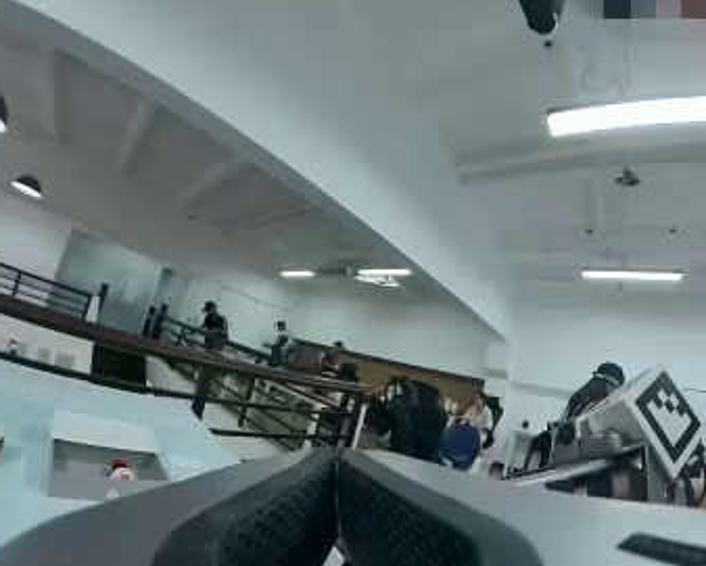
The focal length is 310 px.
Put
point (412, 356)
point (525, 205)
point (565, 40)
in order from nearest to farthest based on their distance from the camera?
1. point (565, 40)
2. point (525, 205)
3. point (412, 356)

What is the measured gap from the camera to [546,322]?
4990mm

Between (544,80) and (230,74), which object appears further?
(544,80)

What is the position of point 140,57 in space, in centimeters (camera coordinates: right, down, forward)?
(-101.2, -111.8, 117.3)

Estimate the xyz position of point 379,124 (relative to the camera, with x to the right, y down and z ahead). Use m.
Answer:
(0.228, -1.342, 2.525)

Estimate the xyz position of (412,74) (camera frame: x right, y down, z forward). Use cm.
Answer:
(56.0, -192.1, 261.3)

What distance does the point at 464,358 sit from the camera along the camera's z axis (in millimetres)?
5539

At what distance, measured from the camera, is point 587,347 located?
4.45 meters

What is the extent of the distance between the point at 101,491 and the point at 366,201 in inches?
90.34

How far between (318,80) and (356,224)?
3.611ft

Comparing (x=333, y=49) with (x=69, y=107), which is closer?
(x=333, y=49)

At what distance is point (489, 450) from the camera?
4.72 metres

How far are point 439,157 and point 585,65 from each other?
165.1 centimetres

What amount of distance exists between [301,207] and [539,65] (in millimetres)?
4210

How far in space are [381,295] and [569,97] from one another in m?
5.08

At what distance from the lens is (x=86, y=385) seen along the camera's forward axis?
3.253ft

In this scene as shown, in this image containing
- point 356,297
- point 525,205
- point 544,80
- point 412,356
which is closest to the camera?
point 544,80

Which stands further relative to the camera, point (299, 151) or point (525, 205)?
point (525, 205)

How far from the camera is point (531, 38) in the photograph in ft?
6.47

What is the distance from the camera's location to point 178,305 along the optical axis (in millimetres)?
6224

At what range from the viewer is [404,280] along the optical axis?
6.05 metres

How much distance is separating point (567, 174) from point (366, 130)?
6.895 feet

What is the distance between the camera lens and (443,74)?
99.34 inches
